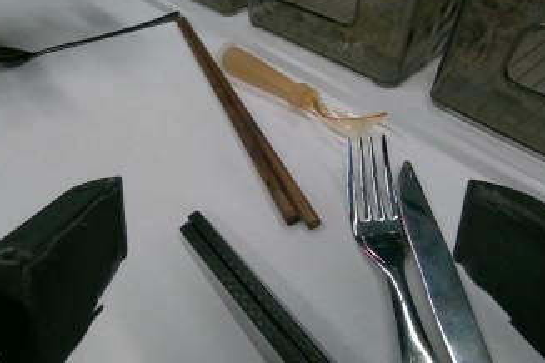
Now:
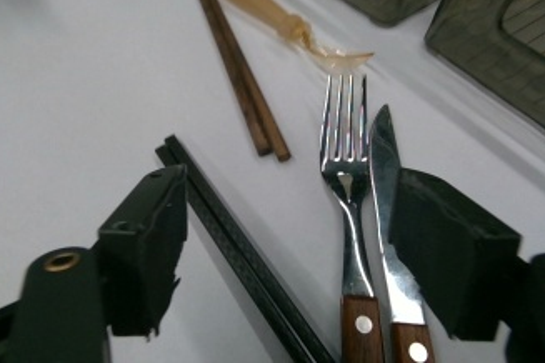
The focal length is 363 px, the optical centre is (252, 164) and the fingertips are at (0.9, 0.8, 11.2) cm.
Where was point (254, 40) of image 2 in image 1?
[265, 111]
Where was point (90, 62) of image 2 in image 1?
[107, 145]
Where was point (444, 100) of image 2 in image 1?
[463, 151]
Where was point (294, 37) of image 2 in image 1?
[304, 104]
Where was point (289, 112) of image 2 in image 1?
[311, 178]
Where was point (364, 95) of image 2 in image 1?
[385, 154]
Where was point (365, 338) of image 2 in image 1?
out of view
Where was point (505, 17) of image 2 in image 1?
[508, 67]
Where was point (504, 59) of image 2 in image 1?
[513, 105]
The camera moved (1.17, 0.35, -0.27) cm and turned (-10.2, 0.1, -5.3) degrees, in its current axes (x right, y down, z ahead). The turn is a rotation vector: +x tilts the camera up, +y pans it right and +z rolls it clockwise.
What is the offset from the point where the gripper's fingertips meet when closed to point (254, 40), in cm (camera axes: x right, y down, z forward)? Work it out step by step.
Same point in image 1: (265, 111)
Lens distortion: small
Without the rotation = (265, 111) rotated by (10.2, -0.1, 5.3) degrees = (273, 44)
Disparity in x = 273 - 254 = 19 px
Pixels from centre = 273 - 252 = 21 px
Depth = (focal length * move right - pixels from centre * move ahead) / disparity = (363 * 1.17 - 21 * (-0.27)) / 19 = (424.71 - (-5.67)) / 19 = 430.38 / 19 = 22.7 cm
Right of the camera = (x - centre x) * depth / focal length = (254 - 252) * 22.7 / 363 = 0.1 cm
Down from the camera = (y - centre y) * depth / focal length = (40 - 164) * 22.7 / 363 = -7.8 cm
Offset = (right, down, depth) - fingertips = (0.1, -7.8, 22.7) - (0.9, 0.8, 11.2) = (-0.8, -8.6, 11.5) cm
Between the fingers? no
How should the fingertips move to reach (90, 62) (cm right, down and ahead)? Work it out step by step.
Same point in image 1: (107, 145)
Lens distortion: small
Without the rotation = (107, 145) rotated by (10.2, -0.1, 5.3) degrees = (108, 65)
Disparity in x = 108 - 90 = 18 px
Pixels from centre = 108 - 252 = -144 px
Depth = (focal length * move right - pixels from centre * move ahead) / disparity = (363 * 1.17 - (-144) * (-0.27)) / 18 = (424.71 - 38.88) / 18 = 385.83 / 18 = 21.4 cm
Right of the camera = (x - centre x) * depth / focal length = (90 - 252) * 21.4 / 363 = -9.6 cm
Down from the camera = (y - centre y) * depth / focal length = (62 - 164) * 21.4 / 363 = -6.0 cm
Offset = (right, down, depth) - fingertips = (-9.6, -6.0, 21.4) - (0.9, 0.8, 11.2) = (-10.5, -6.8, 10.2) cm
Between the fingers? no
